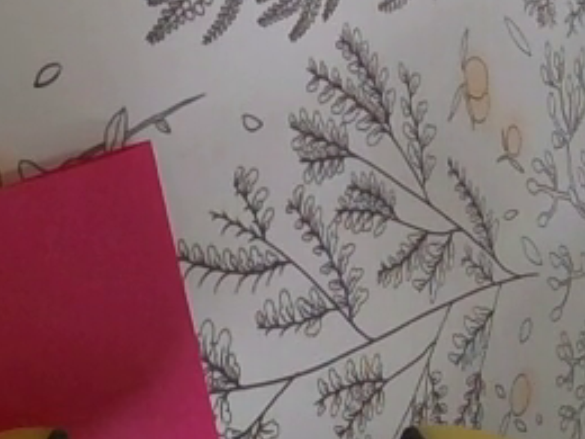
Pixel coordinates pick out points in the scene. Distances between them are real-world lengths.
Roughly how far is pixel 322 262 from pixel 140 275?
40mm

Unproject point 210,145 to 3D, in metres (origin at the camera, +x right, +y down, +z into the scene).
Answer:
(-0.012, -0.011, 0.122)

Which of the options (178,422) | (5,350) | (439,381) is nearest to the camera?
(5,350)

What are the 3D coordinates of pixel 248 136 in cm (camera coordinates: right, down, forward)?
(-0.7, -1.2, 12.9)

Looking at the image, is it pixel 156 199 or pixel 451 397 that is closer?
pixel 156 199

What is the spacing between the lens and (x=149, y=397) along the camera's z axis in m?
0.11

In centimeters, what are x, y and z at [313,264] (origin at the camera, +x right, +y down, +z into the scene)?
(0.3, 0.7, 14.1)

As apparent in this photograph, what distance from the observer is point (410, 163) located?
16.2cm

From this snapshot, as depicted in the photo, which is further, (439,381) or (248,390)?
(439,381)

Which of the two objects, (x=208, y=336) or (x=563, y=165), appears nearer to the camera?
(x=208, y=336)

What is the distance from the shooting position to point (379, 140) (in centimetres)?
15.4

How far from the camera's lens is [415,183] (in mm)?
164

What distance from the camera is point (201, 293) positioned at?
122mm

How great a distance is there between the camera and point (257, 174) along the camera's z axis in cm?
13.0

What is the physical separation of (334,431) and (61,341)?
0.195 feet

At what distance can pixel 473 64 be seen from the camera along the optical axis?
0.588ft

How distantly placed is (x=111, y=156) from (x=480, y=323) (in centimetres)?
10.1

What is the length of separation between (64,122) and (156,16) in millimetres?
21

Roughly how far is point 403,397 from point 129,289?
0.07 meters

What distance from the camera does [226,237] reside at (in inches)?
4.94

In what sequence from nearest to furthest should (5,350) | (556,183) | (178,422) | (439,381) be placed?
1. (5,350)
2. (178,422)
3. (439,381)
4. (556,183)

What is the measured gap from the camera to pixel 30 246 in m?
0.10

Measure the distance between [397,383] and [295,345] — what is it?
0.03m
